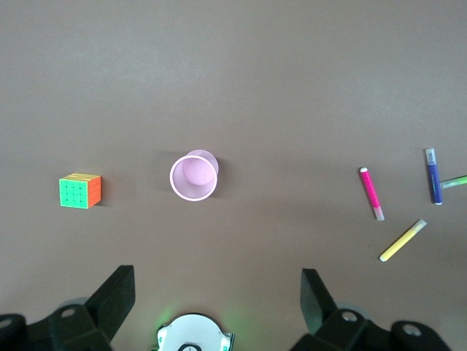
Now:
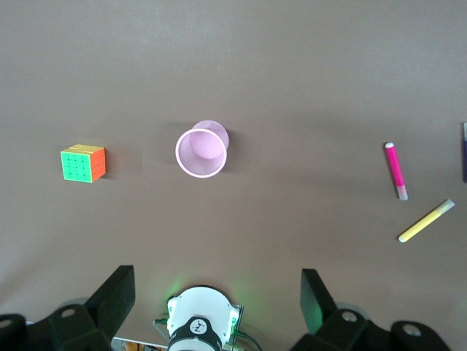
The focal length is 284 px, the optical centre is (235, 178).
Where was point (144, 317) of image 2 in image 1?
[133, 349]
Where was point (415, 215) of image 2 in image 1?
[393, 235]
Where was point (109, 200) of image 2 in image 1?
[103, 227]
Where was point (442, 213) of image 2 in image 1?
[416, 232]
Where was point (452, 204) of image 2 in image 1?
[424, 223]
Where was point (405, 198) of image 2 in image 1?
[382, 219]
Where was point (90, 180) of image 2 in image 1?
[86, 207]
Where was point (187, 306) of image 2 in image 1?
[177, 334]
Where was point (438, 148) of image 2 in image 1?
[406, 172]
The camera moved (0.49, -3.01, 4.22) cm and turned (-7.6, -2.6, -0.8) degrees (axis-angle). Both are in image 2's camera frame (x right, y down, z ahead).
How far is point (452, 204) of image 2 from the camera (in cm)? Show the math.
Same point in image 1: (424, 223)
Lens distortion: small
Without the rotation = (424, 223) rotated by (7.6, 2.6, 0.8) degrees = (440, 189)
Parallax in y = 189 - 204 = -15 px
Pixels from centre = 189 - 178 = 11 px
Depth = (focal length × move down - pixels from centre × move ahead) / parallax = (284 × (-3.01) - 11 × 4.22) / (-15) = (-854.84 - 46.42) / (-15) = -901.26 / (-15) = 60.1 cm
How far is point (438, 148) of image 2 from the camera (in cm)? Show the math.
Same point in image 1: (406, 172)
Lens distortion: small
Without the rotation = (406, 172) rotated by (7.6, 2.6, 0.8) degrees = (427, 136)
Parallax in y = 136 - 148 = -12 px
Pixels from centre = 136 - 178 = -42 px
Depth = (focal length × move down - pixels from centre × move ahead) / parallax = (284 × (-3.01) - (-42) × 4.22) / (-12) = (-854.84 - (-177.24)) / (-12) = -677.6 / (-12) = 56.5 cm
